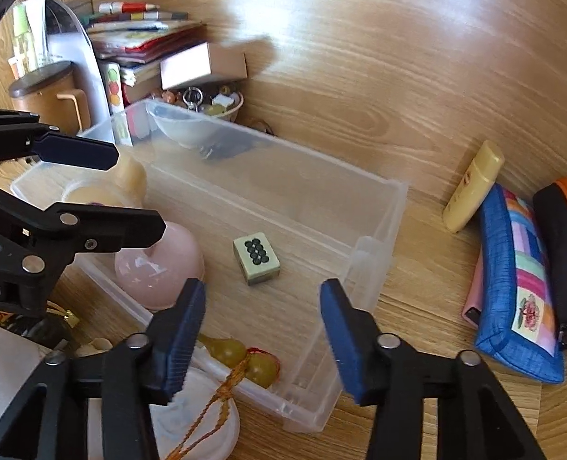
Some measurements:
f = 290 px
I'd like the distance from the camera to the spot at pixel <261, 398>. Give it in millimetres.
94 mm.
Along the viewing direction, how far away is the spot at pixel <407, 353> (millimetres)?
72 mm.
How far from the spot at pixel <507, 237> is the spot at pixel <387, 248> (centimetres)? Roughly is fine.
14 cm.
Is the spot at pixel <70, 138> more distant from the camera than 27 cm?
No.
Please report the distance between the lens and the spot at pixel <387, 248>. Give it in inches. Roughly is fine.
6 in.
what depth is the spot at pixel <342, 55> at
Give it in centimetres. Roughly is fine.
25 cm.
